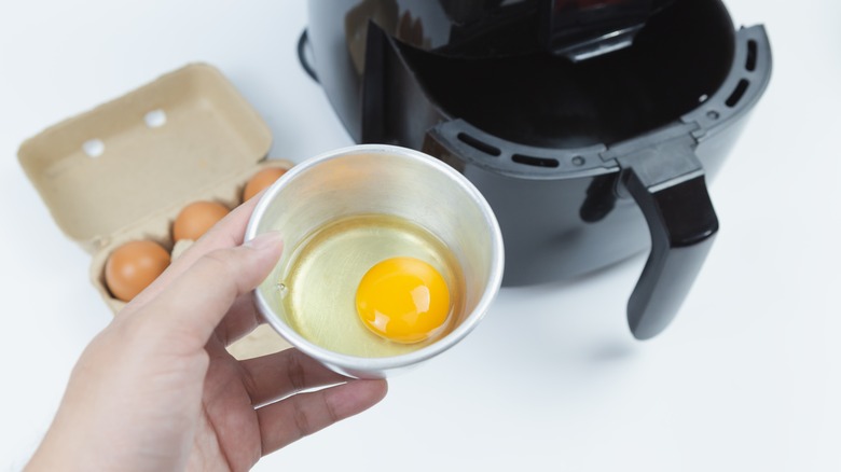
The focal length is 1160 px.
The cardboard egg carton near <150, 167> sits 31.9 in from the camera.
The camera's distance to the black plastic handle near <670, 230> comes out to 24.5 in.
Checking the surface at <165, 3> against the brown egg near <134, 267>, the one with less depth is the brown egg near <134, 267>.
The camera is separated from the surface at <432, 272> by 23.1 in.
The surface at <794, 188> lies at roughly 32.8 in from the camera.
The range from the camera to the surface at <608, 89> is 29.7 in.
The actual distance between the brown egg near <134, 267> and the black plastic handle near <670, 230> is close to 12.9 in.
